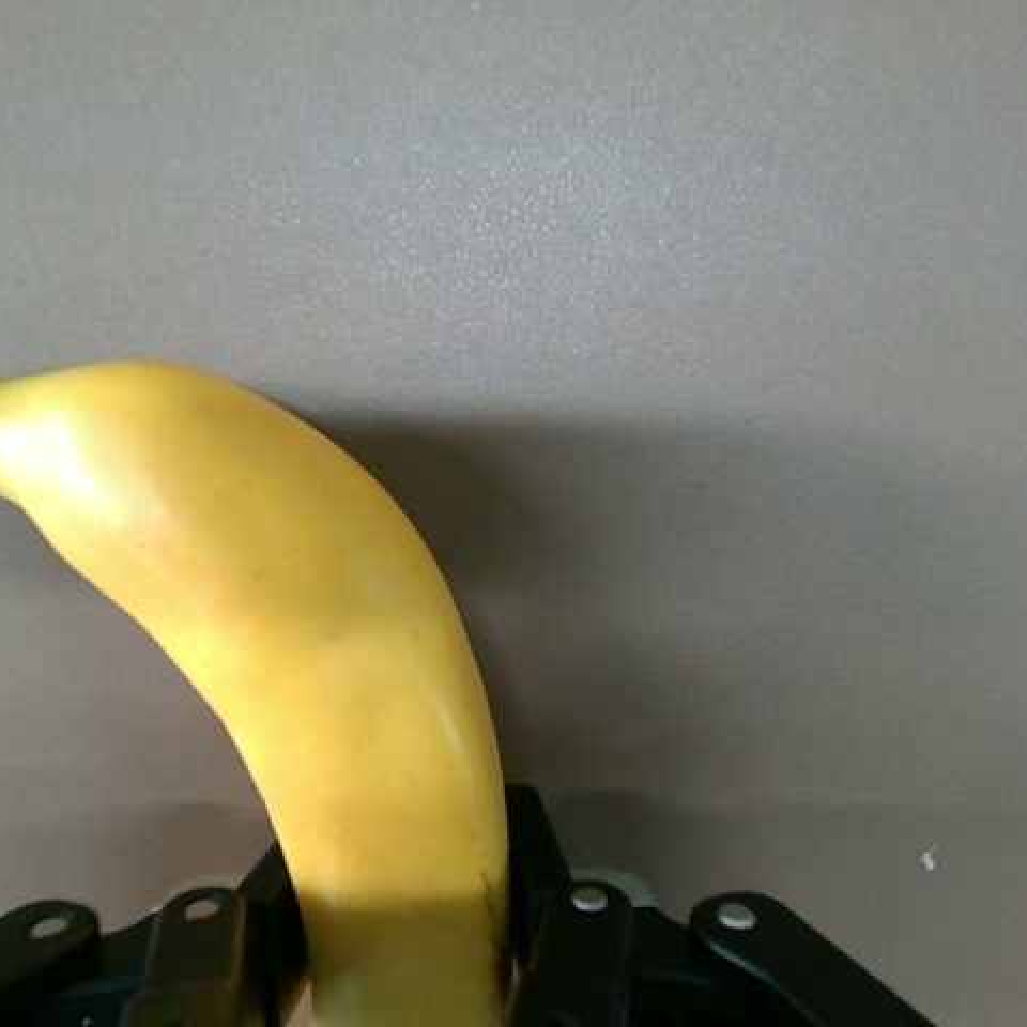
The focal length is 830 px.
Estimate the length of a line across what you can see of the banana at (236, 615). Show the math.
Real span: about 10.3 cm
Endpoints: (43, 375), (506, 950)
Apparent span = sqrt((506 - 43)^2 + (950 - 375)^2) = 738 px
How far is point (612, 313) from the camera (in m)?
0.14
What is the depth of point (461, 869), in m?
0.11
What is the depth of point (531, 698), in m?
0.15
